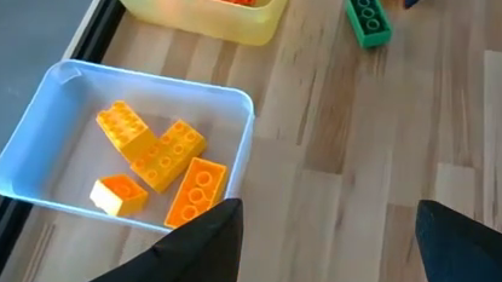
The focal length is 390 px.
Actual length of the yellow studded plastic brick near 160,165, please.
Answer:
About 6.2 cm, I think.
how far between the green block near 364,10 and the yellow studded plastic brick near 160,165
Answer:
It comes to 26.8 cm.
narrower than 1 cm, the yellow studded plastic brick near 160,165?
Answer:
no
